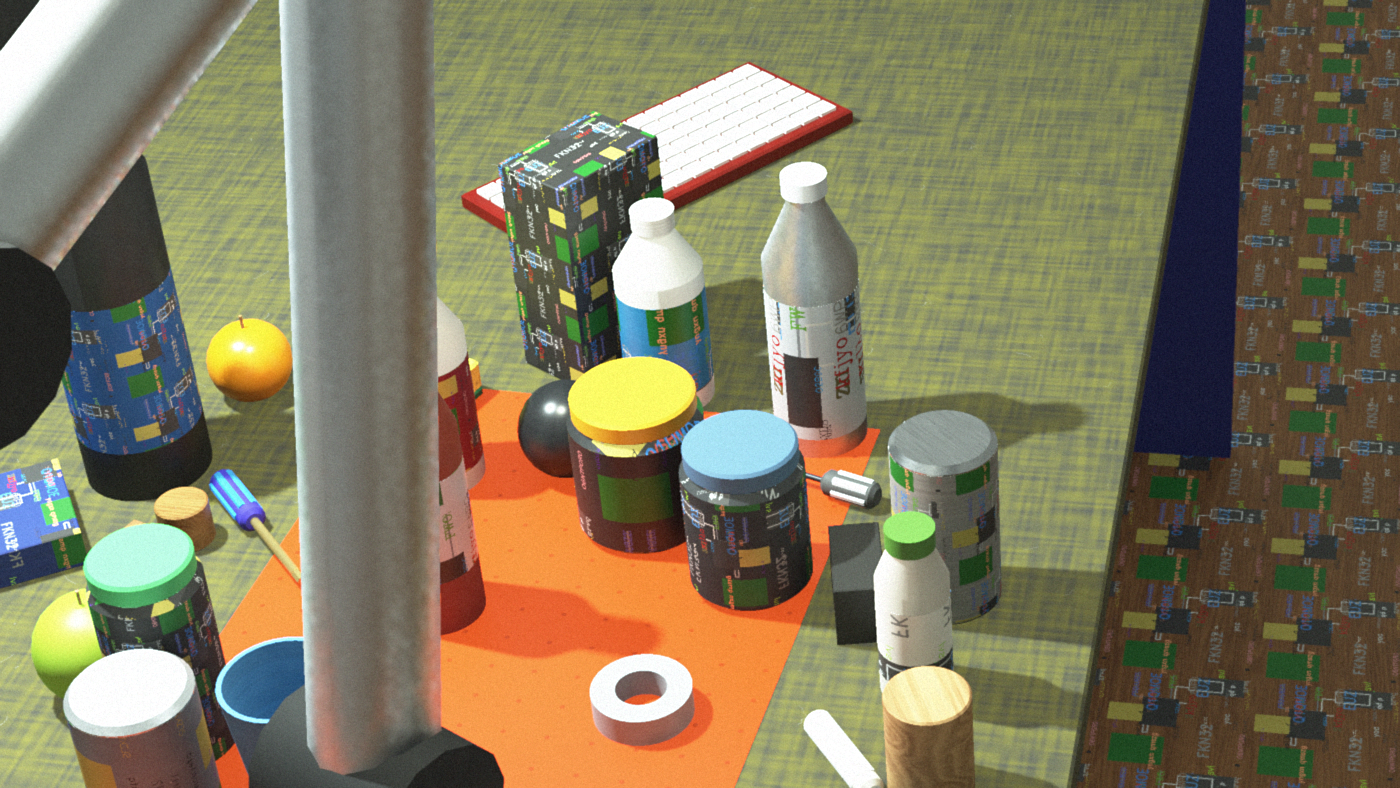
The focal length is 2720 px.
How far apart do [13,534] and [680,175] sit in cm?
61.6

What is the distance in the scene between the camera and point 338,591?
1366 mm

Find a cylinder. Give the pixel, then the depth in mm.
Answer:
[187, 514], 1795 mm

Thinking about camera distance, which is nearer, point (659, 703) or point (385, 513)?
point (385, 513)

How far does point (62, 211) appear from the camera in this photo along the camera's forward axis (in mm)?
1136

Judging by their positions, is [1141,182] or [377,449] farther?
[1141,182]

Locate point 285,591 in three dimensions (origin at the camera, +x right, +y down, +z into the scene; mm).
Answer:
(-270, 128, 1767)

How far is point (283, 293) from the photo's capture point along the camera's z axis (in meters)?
2.075

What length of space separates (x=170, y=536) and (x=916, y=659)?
17.42 inches

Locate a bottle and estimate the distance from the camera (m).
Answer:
(814, 319), 1.776 m

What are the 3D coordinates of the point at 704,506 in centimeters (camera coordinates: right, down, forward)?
(0.3, 6.9, 166.6)

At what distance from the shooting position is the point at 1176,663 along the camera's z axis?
2.888m

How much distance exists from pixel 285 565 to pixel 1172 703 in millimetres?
1328

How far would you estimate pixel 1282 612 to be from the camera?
9.654 feet

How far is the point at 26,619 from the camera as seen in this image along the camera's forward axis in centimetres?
176.6

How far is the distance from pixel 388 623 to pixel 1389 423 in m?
2.079

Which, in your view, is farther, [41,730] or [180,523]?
[180,523]

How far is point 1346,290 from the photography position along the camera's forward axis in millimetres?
3453

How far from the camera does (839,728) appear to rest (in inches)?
62.55
